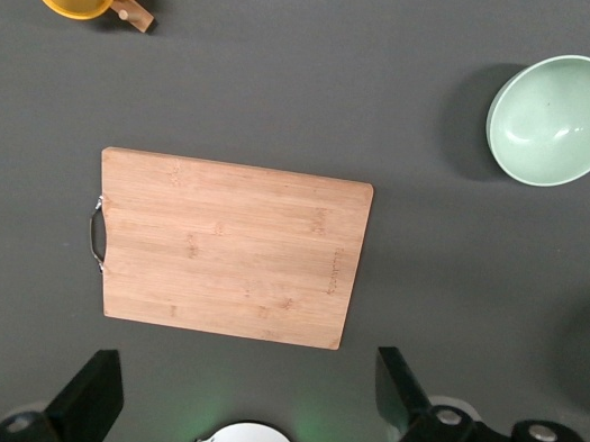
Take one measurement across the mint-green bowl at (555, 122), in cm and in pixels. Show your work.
True size: about 13.1 cm
Opposite edges: (530, 66), (584, 174)
Size in the image = sqrt((584 - 530)^2 + (174 - 66)^2) = 121 px
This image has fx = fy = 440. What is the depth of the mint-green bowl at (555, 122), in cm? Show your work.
Distance = focal length * true size / size in the image = 440 * 13.1 / 121 = 47.6 cm
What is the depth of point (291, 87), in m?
0.500
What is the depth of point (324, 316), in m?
0.588
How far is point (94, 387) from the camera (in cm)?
13.0
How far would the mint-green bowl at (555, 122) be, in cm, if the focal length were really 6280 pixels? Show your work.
Distance = focal length * true size / size in the image = 6280 * 13.1 / 121 = 679.9 cm
